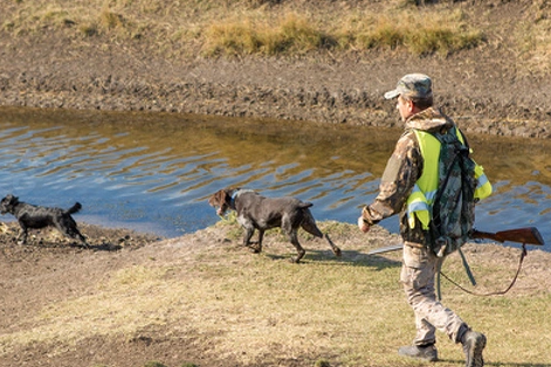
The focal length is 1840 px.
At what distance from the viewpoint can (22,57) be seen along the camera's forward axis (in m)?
60.9

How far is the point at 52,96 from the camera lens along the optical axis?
56.0 meters

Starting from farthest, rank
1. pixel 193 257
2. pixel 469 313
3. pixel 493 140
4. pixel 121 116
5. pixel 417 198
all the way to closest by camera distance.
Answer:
pixel 121 116, pixel 493 140, pixel 193 257, pixel 469 313, pixel 417 198

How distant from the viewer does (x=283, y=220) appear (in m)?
23.0

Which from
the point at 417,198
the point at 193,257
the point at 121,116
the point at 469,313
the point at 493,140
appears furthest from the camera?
the point at 121,116

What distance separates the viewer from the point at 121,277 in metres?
22.9

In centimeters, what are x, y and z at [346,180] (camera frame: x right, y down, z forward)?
(146, -6, 3760)

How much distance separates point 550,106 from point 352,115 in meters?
5.33

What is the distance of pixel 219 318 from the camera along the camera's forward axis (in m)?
18.1

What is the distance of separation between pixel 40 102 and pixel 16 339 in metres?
38.1

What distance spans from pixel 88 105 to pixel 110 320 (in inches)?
1427

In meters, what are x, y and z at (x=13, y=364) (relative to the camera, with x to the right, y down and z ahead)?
(-2.33, 1.61, 16.39)

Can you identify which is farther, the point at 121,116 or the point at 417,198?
the point at 121,116

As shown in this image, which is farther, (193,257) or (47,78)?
(47,78)

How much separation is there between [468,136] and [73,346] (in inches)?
1158

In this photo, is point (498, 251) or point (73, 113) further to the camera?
point (73, 113)

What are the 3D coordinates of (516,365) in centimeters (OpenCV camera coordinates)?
(192, 145, 1469)

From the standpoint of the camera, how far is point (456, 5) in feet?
191

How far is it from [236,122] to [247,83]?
13.9 ft

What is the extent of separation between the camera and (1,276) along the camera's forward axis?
2445 centimetres

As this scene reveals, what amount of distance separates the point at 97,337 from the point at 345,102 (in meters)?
33.7

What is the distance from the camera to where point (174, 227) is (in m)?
32.5

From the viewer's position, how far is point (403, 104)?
13.7 meters
